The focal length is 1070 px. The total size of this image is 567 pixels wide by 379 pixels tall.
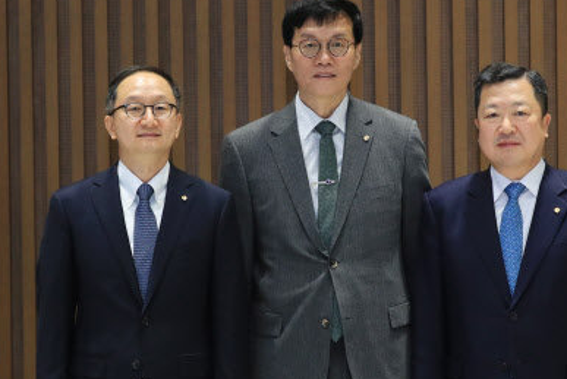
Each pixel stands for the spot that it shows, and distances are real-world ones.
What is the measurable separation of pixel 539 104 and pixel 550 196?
22 centimetres

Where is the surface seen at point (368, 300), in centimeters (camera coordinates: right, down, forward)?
(20, 26, 251)

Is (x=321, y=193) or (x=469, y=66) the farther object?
(x=469, y=66)

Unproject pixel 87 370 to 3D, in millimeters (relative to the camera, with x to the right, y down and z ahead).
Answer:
(-448, 415, 2447)

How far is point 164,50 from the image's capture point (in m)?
4.21

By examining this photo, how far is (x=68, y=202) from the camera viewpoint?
2508 mm

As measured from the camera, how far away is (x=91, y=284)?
2.46 m

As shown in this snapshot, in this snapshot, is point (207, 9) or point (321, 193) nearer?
point (321, 193)

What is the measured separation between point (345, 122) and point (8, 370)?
2111 millimetres

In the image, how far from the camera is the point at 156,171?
256 cm

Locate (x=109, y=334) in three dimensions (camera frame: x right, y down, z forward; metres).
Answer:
(-0.40, 0.33, 2.44)

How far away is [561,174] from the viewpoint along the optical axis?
2.50 metres

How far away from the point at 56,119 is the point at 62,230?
178 cm

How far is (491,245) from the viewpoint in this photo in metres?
2.43

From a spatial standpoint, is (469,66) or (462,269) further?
(469,66)

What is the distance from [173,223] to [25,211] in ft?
6.07

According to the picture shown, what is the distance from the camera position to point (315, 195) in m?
2.60

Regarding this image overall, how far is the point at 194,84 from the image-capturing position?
4200mm

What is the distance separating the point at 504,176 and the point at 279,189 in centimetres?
54

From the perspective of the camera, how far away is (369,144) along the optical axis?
8.60 ft

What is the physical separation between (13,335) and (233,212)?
1.96 meters
